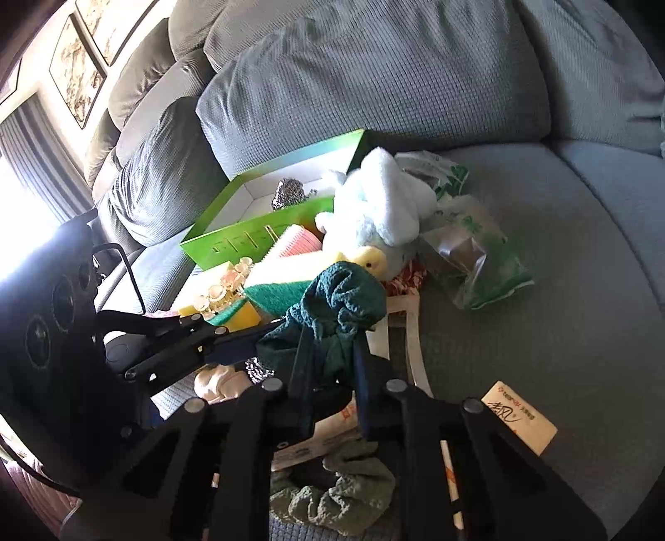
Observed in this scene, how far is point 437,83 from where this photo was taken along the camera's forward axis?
0.27m

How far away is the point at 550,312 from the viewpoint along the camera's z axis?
0.460 feet

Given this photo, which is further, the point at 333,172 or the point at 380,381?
the point at 333,172

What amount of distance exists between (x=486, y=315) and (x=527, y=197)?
6.88 inches

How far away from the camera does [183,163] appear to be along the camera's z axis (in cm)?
50.6

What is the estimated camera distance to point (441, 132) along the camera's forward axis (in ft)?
1.05

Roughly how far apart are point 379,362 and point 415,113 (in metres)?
0.36

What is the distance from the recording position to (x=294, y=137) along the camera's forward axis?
386 mm

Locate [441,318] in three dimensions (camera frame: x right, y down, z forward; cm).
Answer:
(7.9, 3.4, 17.4)

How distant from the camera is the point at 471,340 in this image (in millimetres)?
154

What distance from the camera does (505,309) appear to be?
0.517 ft

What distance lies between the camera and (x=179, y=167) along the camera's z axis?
20.01 inches

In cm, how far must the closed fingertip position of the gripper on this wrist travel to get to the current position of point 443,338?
8.4

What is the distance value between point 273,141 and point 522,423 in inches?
19.02

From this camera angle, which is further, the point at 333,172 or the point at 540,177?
the point at 540,177

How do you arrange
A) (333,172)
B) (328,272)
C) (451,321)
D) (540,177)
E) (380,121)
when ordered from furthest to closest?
(380,121) > (540,177) > (333,172) > (451,321) > (328,272)

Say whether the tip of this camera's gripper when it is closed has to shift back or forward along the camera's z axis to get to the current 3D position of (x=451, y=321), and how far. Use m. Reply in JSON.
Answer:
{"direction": "forward", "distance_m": 0.040}

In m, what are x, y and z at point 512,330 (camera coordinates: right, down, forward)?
(0.127, 0.042, 0.146)

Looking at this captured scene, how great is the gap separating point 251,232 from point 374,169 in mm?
172

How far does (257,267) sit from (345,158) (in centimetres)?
28.0

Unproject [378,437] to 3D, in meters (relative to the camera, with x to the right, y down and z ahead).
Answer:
(0.013, 0.049, 0.063)

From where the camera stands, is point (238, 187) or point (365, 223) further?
point (238, 187)

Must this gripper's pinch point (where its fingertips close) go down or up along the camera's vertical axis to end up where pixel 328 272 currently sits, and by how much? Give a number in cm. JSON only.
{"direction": "up", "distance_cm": 3.6}

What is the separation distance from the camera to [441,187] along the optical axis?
24.3cm

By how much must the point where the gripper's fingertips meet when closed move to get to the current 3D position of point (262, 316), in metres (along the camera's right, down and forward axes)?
(-0.074, 0.010, 0.121)

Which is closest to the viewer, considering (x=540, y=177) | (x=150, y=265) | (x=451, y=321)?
(x=451, y=321)

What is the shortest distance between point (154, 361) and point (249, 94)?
457 millimetres
